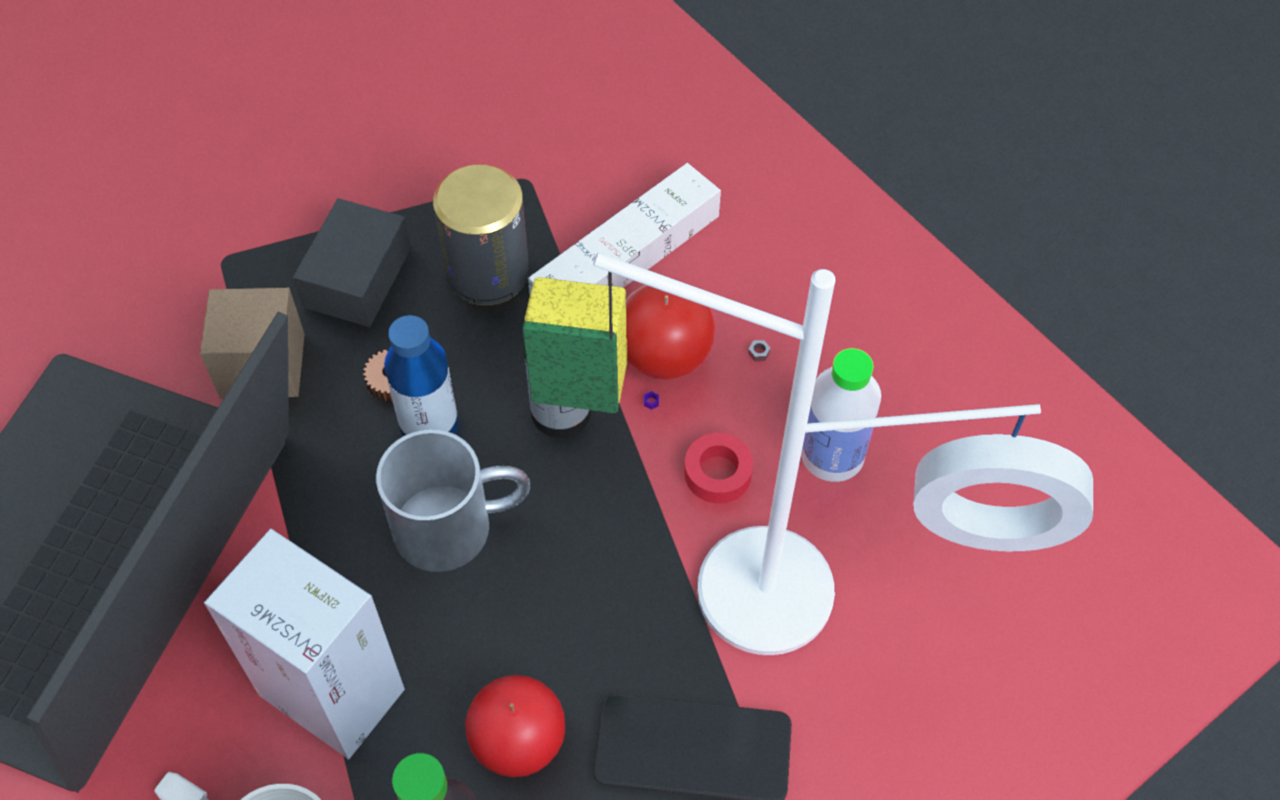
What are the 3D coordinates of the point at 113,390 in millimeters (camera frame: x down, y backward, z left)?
(-8, -1275, 442)

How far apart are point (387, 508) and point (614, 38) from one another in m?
0.594

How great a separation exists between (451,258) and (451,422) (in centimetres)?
14.4

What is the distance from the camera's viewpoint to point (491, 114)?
1453 millimetres

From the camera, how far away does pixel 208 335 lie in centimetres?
123.4

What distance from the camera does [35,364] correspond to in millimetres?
1303

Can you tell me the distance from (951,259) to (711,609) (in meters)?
0.413

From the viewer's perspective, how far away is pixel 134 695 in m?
1.138

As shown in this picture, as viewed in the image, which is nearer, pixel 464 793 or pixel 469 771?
pixel 464 793

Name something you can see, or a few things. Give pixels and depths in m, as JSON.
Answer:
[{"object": "mug", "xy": [436, 488], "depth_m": 1.238}]

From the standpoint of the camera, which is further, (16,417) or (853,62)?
(853,62)

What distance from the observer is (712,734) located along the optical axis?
112.8 centimetres

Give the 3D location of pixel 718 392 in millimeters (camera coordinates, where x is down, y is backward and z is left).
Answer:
(-6, -1292, -67)

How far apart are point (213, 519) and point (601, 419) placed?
0.328m

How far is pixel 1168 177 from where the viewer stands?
2.584 meters

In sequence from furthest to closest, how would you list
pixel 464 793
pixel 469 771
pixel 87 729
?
pixel 469 771, pixel 87 729, pixel 464 793

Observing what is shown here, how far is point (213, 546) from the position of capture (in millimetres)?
1175

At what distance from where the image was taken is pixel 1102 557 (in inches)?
47.79
